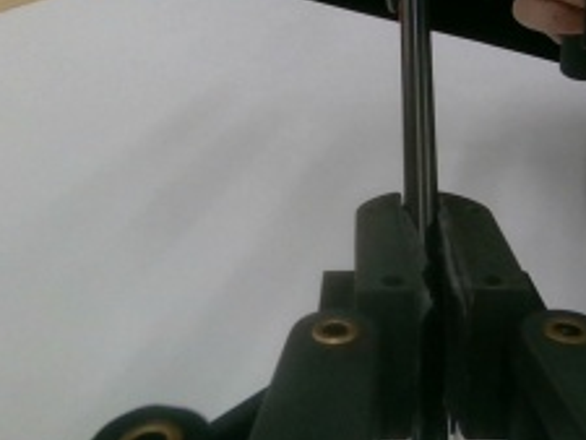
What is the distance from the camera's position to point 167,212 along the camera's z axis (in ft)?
0.964

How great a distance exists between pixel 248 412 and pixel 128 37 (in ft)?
1.435

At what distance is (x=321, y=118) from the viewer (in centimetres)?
37.9

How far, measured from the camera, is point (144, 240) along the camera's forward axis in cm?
27.7

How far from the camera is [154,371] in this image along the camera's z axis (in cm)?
22.1

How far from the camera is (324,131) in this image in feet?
1.206

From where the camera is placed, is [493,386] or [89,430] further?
[89,430]

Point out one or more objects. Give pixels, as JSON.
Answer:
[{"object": "handle", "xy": [415, 89]}]

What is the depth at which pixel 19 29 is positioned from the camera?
450 mm

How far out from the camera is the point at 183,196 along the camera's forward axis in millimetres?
305

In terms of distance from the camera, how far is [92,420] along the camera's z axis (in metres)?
0.205

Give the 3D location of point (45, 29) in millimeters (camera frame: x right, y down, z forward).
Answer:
(-187, -146, 454)

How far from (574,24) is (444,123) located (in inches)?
5.88

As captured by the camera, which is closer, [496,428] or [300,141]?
[496,428]

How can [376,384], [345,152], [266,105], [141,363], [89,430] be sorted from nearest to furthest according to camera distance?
[376,384] → [89,430] → [141,363] → [345,152] → [266,105]

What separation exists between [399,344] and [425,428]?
1.9cm

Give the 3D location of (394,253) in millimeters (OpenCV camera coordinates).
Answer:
(16, 5, 88)

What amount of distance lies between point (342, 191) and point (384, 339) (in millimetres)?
243
